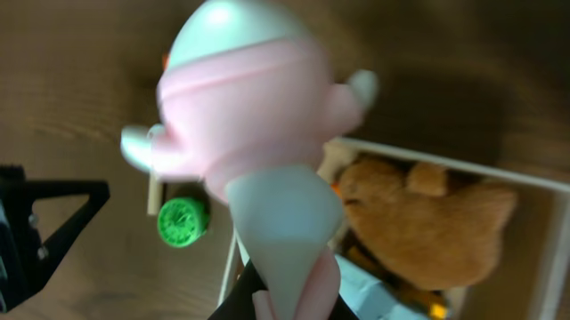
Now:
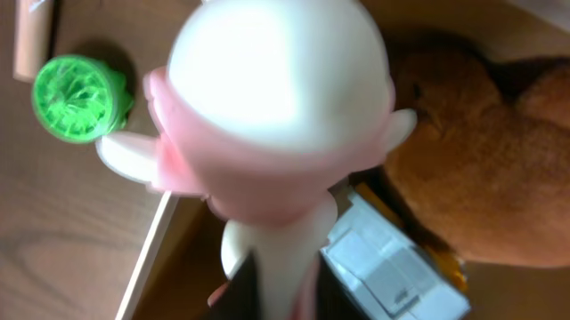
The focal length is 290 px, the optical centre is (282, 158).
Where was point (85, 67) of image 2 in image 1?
[182, 203]
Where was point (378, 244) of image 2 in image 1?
[358, 285]
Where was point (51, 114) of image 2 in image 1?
[166, 233]
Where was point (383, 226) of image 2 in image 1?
[357, 272]
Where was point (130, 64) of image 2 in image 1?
[204, 196]
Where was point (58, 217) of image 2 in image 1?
[171, 300]
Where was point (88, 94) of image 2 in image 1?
[185, 218]
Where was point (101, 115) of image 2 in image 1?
[192, 228]
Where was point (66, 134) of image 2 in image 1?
[175, 243]
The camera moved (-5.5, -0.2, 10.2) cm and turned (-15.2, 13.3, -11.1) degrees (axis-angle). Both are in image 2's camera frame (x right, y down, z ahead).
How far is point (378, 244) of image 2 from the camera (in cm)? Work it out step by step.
In image 1: (358, 285)
Lens distortion: small
Corrected for the turn = (358, 285) rotated by (15.2, -13.3, 11.1) degrees = (270, 204)
Shift in x = 270 - 378 = -108 px
Pixels from centre = 270 - 282 = -12 px
Depth = (focal length * move right - pixels from centre * move ahead) / shift = (290 * (-5.5) - (-12) * 10.2) / (-108) = (-1595 - (-122.4)) / (-108) = -1472.6 / (-108) = 13.6 cm
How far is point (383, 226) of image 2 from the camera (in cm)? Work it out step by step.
In image 1: (357, 272)
Lens distortion: small
Corrected for the turn = (357, 272) rotated by (15.2, -13.3, 11.1) degrees = (272, 193)
Shift in x = 272 - 383 = -111 px
Pixels from centre = 272 - 282 = -10 px
Depth = (focal length * move right - pixels from centre * move ahead) / shift = (290 * (-5.5) - (-10) * 10.2) / (-111) = (-1595 - (-102)) / (-111) = -1493 / (-111) = 13.5 cm
